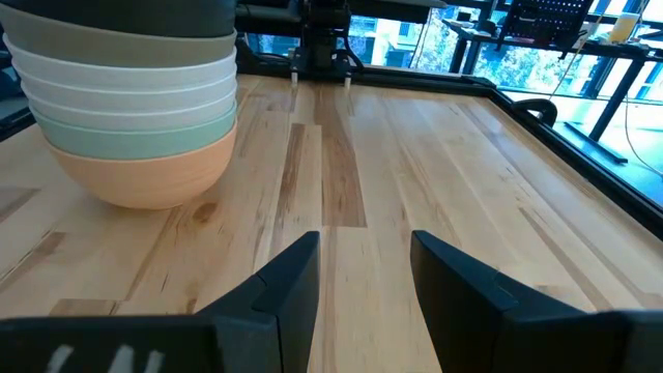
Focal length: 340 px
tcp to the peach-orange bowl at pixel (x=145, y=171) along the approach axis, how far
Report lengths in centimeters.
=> 14 cm from the fingertips.
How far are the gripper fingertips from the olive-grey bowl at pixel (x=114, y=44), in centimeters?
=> The gap is 20 cm.
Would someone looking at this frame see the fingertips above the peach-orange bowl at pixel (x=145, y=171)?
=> No.
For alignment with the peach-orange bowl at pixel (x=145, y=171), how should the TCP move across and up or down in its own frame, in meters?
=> You'd move 0.15 m left and 0.02 m down.
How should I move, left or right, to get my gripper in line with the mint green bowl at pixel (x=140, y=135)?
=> Pretty sure it's left.
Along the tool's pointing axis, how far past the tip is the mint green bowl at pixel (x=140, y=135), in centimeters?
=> 13 cm or so.
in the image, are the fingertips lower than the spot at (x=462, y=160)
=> Yes.
